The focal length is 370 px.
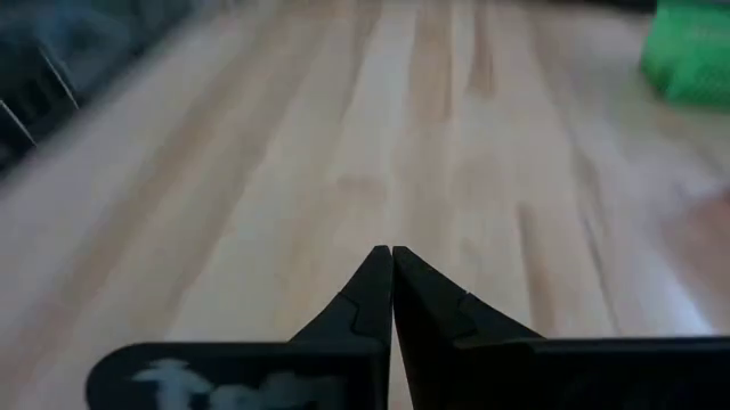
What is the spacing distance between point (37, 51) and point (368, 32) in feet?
0.93

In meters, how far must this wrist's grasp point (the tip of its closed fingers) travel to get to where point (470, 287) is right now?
0.11

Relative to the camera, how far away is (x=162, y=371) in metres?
0.04

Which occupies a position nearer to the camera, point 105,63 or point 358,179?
point 358,179

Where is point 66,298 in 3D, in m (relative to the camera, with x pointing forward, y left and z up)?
(0.178, 0.144, -0.046)

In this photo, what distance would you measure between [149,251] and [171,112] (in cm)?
12.8

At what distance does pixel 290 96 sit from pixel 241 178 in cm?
10.0

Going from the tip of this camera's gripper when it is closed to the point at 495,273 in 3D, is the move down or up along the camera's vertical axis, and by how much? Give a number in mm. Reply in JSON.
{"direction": "down", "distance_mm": 22}

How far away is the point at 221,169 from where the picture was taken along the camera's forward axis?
0.24 meters

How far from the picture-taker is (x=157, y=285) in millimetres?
187

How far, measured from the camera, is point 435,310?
2.68 inches

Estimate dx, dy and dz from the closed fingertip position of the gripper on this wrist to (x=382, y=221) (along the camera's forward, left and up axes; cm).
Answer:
(12.0, -0.1, 0.7)

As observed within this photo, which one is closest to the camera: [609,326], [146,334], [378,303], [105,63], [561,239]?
[378,303]

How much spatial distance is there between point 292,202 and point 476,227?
0.379 ft

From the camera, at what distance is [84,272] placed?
18.8cm

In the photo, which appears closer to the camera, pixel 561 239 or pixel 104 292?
pixel 104 292

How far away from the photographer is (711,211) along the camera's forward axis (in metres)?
0.26

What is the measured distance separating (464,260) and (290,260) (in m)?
0.10

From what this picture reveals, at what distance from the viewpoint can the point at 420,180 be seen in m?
0.26

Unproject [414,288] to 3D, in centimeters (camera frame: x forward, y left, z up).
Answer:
(7.8, -1.1, -1.8)

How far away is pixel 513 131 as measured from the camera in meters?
0.30

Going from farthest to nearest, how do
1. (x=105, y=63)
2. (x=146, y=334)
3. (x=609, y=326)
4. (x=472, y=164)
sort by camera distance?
1. (x=105, y=63)
2. (x=472, y=164)
3. (x=609, y=326)
4. (x=146, y=334)

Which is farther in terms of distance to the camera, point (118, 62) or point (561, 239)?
point (118, 62)

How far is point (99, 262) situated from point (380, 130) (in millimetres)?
199

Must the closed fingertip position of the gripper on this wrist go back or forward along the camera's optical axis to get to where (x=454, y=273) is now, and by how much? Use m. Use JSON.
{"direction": "forward", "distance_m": 0.099}

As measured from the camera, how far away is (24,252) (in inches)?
7.59

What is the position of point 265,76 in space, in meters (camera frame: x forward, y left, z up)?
(0.323, 0.085, 0.110)
